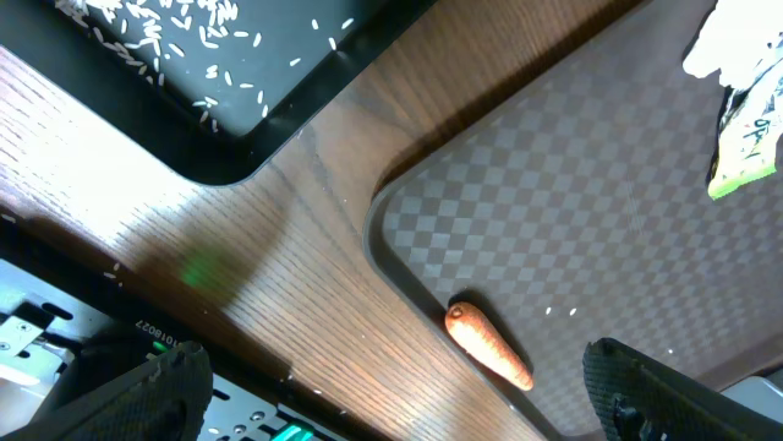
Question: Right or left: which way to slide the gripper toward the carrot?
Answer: right

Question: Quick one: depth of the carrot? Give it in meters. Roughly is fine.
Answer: ~0.29m

